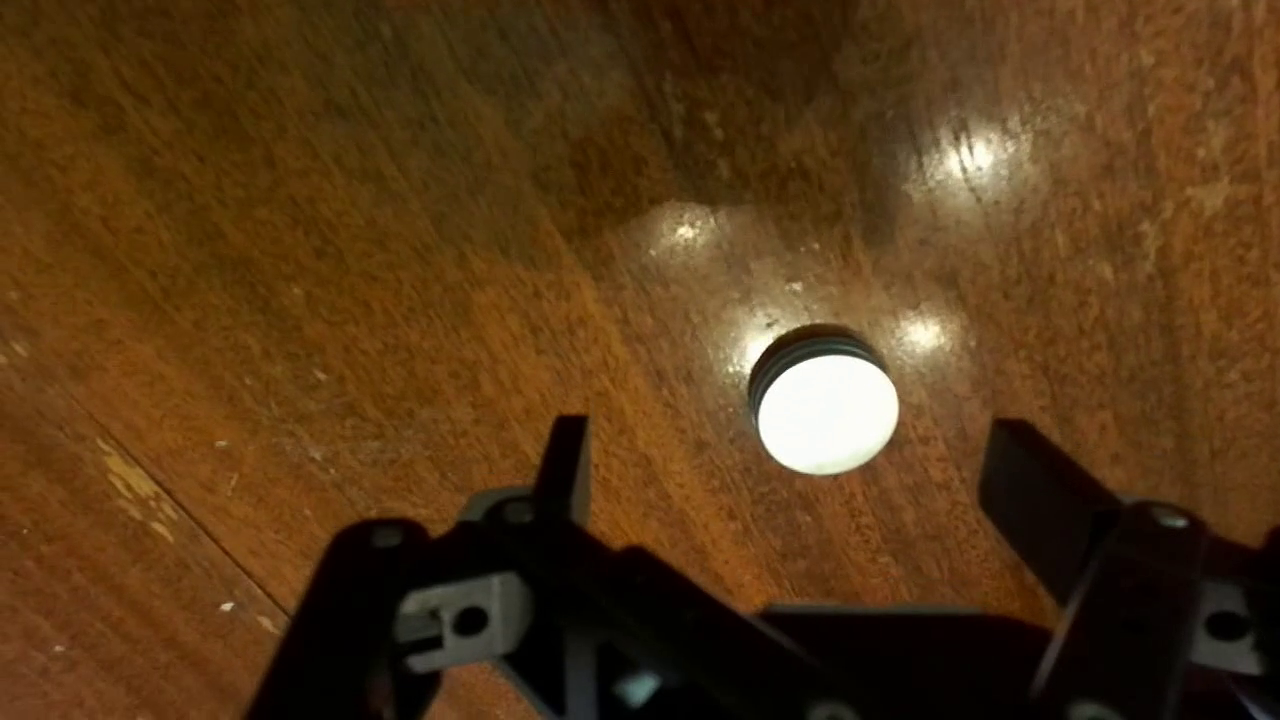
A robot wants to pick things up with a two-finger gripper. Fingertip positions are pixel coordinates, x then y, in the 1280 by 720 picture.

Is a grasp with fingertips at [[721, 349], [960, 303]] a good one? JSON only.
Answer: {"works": false, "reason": "slips"}

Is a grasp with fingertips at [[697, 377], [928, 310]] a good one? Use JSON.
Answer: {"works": false, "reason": "slips"}

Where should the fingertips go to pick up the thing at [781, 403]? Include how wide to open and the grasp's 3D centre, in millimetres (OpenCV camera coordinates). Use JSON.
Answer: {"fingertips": [[724, 438], [924, 361]], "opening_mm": 64, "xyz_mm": [54, 12, 223]}

